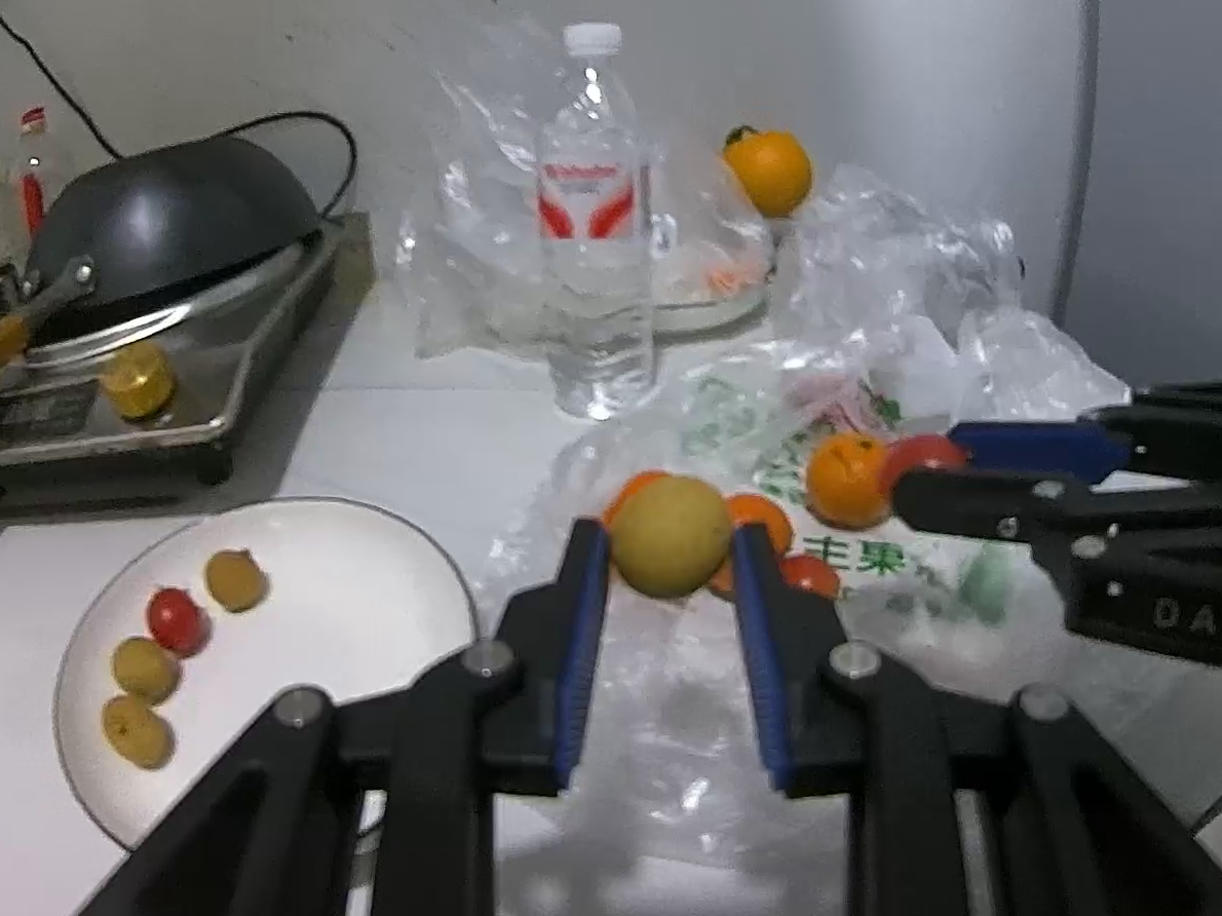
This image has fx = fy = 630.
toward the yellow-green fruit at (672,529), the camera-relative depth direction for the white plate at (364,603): closer
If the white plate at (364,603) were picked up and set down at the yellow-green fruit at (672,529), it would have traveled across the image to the right.
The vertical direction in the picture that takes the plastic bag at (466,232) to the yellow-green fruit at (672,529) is down.
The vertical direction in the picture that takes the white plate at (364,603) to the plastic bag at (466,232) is up.
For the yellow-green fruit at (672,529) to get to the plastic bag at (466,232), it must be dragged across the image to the left.
